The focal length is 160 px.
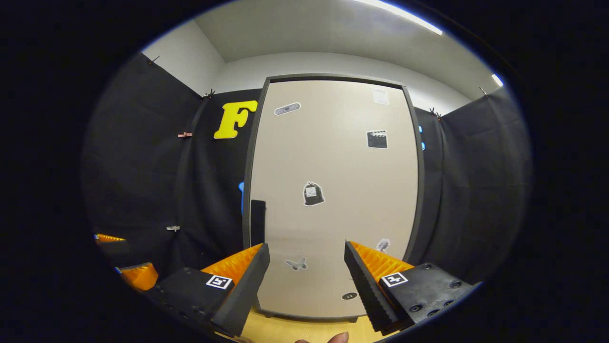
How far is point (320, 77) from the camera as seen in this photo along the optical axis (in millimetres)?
272

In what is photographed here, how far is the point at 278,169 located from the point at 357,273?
0.732ft

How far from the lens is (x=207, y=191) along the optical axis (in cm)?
71.9

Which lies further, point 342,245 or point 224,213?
point 224,213

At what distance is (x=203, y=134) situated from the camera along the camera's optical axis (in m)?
0.744

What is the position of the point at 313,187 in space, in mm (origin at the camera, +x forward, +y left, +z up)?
(260, -14, -25)

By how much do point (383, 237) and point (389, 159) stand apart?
0.162 m

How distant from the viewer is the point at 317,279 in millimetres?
246

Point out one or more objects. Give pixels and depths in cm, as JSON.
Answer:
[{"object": "dark vertical handle", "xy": [257, 222], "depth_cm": 26.1}, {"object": "tall cabinet", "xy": [332, 157], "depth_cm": 26.0}]

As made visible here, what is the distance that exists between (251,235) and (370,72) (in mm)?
1733

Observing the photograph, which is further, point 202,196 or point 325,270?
point 202,196

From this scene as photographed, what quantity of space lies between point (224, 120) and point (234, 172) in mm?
374

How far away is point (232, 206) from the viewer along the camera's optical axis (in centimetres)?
75.0

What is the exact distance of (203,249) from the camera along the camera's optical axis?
2.251 feet

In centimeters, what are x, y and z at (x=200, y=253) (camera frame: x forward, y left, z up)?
(67.5, 66.9, -56.1)

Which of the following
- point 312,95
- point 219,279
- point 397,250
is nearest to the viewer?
point 219,279

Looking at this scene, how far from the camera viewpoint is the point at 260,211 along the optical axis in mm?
263

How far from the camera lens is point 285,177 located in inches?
10.55
